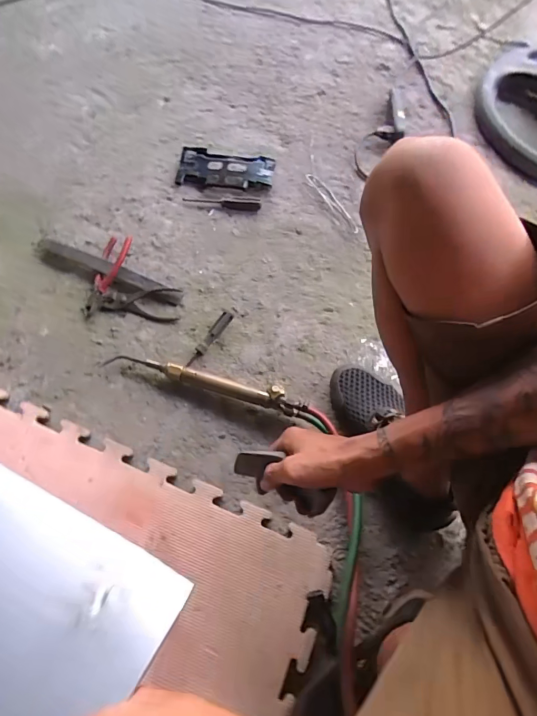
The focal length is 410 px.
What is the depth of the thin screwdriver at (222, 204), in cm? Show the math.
Edges: (184, 202), (261, 202)
Actual size across the line of sight ≈ 16.0 cm
Size in the image = 261 - 184 = 77 px
Distance from the camera = focal length × actual size / size in the image = 410 × 16.0 / 77 = 85.2 cm
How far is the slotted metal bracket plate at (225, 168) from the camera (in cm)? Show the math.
Edges: (178, 165), (273, 173)
Actual size across the line of sight ≈ 20.6 cm
Size in the image = √((273 - 178)² + (173 - 165)²) = 95 px
Distance from the camera = focal length × actual size / size in the image = 410 × 20.6 / 95 = 88.9 cm
